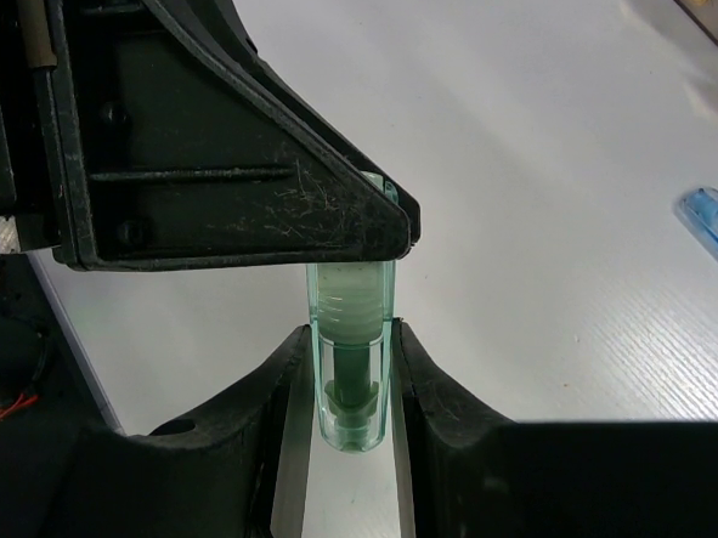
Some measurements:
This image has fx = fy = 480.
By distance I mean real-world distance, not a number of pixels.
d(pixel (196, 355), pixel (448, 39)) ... 0.296 metres
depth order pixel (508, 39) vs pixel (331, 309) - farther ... Pixel (508, 39)
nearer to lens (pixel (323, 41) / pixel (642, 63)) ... Pixel (642, 63)
